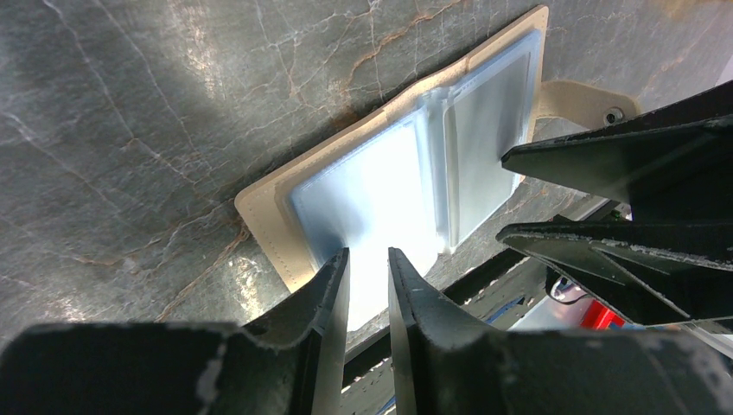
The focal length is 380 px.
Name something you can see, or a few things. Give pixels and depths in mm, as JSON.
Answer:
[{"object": "pale blue card", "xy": [372, 181], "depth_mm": 143}]

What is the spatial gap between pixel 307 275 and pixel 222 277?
3.4cm

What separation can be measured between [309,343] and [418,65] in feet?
0.358

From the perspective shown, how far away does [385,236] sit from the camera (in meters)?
0.166

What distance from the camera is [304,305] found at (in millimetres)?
88

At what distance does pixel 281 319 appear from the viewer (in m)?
0.078

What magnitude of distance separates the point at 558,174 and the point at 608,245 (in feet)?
0.171

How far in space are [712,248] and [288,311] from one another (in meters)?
0.139

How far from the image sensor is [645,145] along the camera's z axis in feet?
0.514

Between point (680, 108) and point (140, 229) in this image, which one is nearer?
point (140, 229)

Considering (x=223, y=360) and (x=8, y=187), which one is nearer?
(x=223, y=360)

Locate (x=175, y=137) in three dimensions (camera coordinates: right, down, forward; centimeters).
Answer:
(-5.0, -1.8, 9.4)

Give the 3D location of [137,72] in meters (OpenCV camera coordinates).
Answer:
(-0.052, -0.031, 0.082)

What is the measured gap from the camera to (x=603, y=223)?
14.6 cm

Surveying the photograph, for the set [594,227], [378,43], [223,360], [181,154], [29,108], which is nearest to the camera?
[223,360]

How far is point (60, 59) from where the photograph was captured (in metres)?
0.073

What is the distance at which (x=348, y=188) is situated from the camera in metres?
0.137

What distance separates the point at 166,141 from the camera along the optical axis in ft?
0.306
